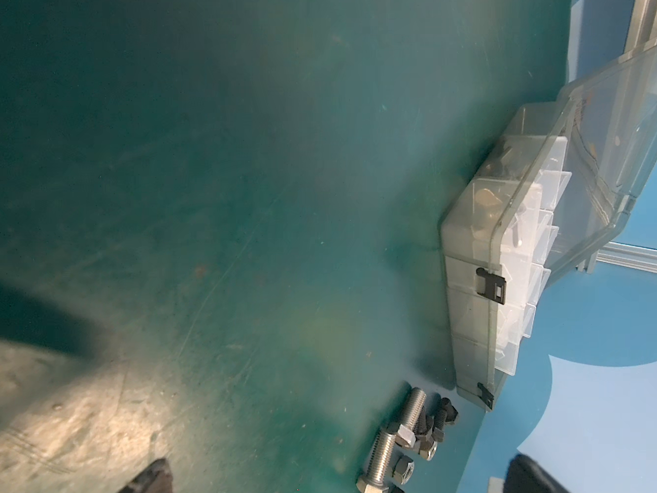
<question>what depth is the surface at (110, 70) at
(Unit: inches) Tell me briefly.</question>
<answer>The estimated depth of the surface at (110, 70) from the camera is 3.6 in.</answer>
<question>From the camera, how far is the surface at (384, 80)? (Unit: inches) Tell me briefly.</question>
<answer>Along the camera's viewing axis, the surface at (384, 80) is 6.8 in out.</answer>
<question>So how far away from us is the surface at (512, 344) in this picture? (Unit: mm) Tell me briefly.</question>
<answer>Along the camera's viewing axis, the surface at (512, 344) is 379 mm out.</answer>
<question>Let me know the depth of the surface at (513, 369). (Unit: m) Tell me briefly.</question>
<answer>The distance from the camera to the surface at (513, 369) is 0.409 m.</answer>
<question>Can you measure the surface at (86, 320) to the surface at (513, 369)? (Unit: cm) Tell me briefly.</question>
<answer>The surface at (513, 369) lies at a distance from the surface at (86, 320) of about 45.5 cm.</answer>
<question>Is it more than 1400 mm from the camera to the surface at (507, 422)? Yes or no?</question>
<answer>no</answer>
